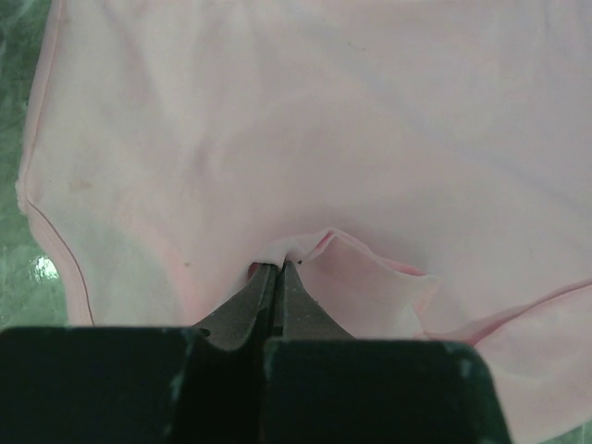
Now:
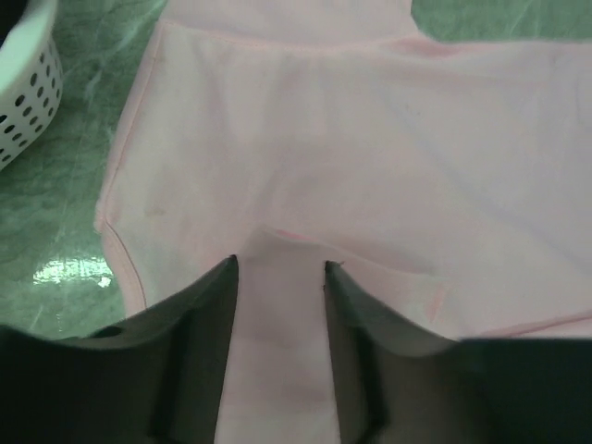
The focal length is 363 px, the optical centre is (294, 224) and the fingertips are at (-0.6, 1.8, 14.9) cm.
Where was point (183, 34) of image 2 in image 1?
out of view
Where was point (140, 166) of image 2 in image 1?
[60, 141]
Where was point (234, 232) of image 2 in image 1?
[170, 199]
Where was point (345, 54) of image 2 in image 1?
out of view
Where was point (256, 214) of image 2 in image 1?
[192, 177]
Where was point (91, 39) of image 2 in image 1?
out of view
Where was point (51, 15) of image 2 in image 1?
out of view
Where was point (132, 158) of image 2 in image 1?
[48, 132]
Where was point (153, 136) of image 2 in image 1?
[70, 107]
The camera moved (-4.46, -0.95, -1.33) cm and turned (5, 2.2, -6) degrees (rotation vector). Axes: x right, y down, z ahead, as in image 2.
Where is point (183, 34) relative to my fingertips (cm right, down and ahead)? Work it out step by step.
Match in image 1: out of view, so can't triangulate
Estimated depth ≈ 23.8 cm
Right of the camera ≈ -7.4 cm
Down from the camera ≈ -12.6 cm
Offset = (right, down, depth) − fingertips = (-7.4, -12.6, 23.8) − (-0.6, 1.8, 14.9) = (-6.8, -14.4, 8.9) cm
Would closing now pinch that exact spot? no
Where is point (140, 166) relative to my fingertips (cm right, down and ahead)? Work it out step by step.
Match in image 1: (60, 141)
Lens distortion: small
Corrected for the turn = (60, 141) rotated by (-5, -2.2, 6) degrees = (53, 147)
Parallax in x = 53 − 140 = -87 px
Pixels from centre = 53 − 294 = -241 px
Depth = (focal length × move right − pixels from centre × move ahead) ÷ parallax = (363 × (-4.46) − (-241) × (-1.33)) ÷ (-87) = (-1618.98 − 320.53) ÷ (-87) = -1939.51 ÷ (-87) = 22.3 cm
Right of the camera = (x − centre x) × depth ÷ focal length = (140 − 294) × 22.3 ÷ 363 = -9.5 cm
Down from the camera = (y − centre y) × depth ÷ focal length = (166 − 224) × 22.3 ÷ 363 = -3.6 cm
Offset = (right, down, depth) − fingertips = (-9.5, -3.6, 22.3) − (-0.6, 1.8, 14.9) = (-8.9, -5.4, 7.4) cm
Would closing now pinch that exact spot? no
